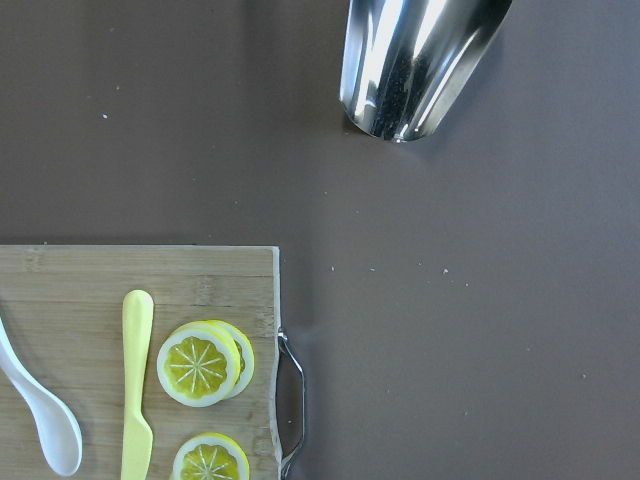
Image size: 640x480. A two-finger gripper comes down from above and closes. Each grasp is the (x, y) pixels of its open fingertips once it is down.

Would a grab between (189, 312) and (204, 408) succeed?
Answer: Yes

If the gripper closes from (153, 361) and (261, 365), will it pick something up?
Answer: Yes

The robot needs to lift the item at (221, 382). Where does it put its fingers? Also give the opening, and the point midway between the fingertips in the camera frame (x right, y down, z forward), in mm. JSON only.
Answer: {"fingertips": [[167, 317], [248, 405]], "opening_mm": 86, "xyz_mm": [-82, 89, 334]}

